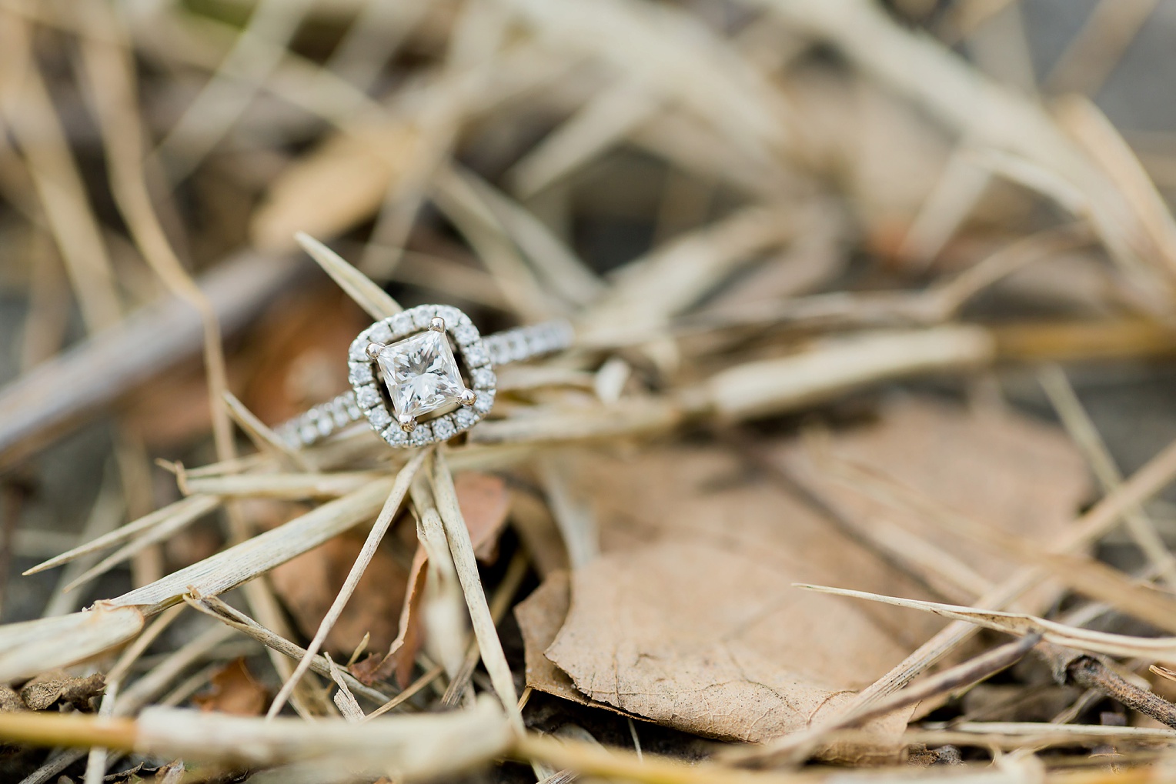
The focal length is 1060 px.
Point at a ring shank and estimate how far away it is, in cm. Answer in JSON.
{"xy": [492, 345], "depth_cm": 6.9}
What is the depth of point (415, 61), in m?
0.104
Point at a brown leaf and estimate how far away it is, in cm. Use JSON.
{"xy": [744, 557], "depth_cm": 7.1}
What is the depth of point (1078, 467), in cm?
7.8
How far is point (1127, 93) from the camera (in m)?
0.101
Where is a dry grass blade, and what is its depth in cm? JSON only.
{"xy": [846, 367], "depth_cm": 8.2}
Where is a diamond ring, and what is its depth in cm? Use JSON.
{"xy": [423, 378], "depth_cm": 6.3}
